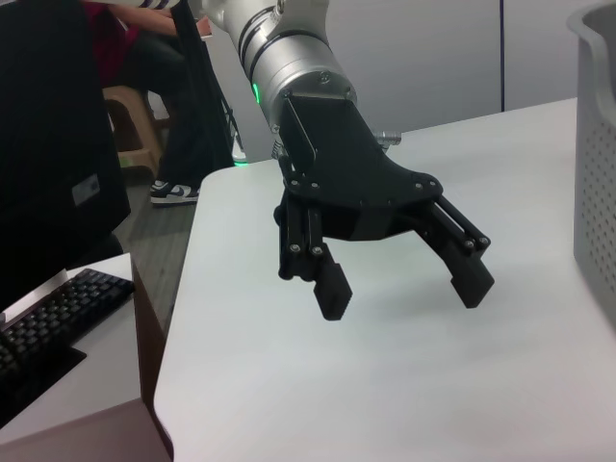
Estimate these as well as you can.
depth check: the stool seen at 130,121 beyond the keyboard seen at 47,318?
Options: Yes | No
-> Yes
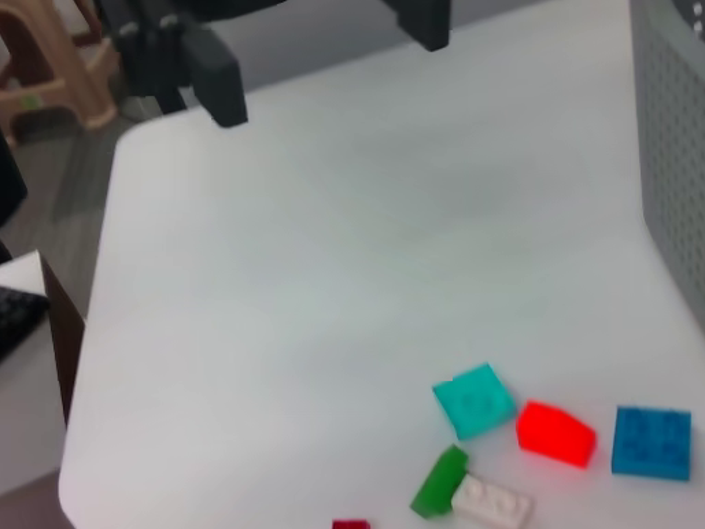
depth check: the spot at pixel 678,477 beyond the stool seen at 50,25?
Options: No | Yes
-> No
